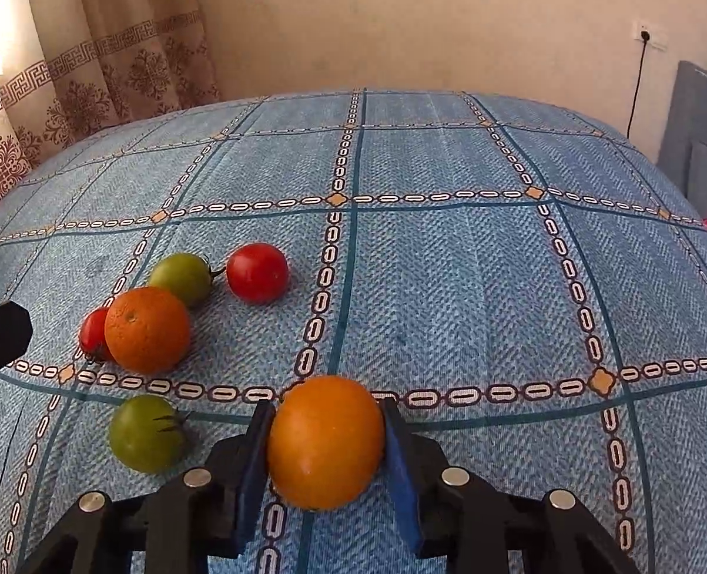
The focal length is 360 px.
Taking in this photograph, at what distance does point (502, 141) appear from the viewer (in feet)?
0.89

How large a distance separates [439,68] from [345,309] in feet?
3.73

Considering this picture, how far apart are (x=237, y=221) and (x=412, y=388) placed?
0.15 m

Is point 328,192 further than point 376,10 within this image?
No

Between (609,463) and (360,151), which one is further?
(360,151)

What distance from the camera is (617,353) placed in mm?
130

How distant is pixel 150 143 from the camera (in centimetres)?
33.1

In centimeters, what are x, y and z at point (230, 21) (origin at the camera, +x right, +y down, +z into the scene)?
(-37.1, -87.5, 89.3)

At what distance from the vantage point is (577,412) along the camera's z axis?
0.385 ft

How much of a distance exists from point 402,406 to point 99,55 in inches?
33.18

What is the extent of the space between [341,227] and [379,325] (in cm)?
7.2

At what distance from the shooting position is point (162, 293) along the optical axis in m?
0.14

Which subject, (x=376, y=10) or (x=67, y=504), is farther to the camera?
(x=376, y=10)

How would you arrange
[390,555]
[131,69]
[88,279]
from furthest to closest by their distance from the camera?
1. [131,69]
2. [88,279]
3. [390,555]

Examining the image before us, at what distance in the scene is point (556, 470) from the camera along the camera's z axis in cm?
10.3

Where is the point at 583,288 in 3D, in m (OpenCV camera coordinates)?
(0.116, -0.002, 0.157)

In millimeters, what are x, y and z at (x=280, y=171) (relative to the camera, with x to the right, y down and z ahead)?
(-52, -85, 252)

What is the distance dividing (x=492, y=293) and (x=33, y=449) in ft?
0.78

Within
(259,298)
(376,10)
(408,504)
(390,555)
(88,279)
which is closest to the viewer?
(408,504)

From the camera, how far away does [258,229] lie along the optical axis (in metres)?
0.21

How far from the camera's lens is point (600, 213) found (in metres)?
0.20

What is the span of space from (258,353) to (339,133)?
8.74 inches

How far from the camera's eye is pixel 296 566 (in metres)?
0.09
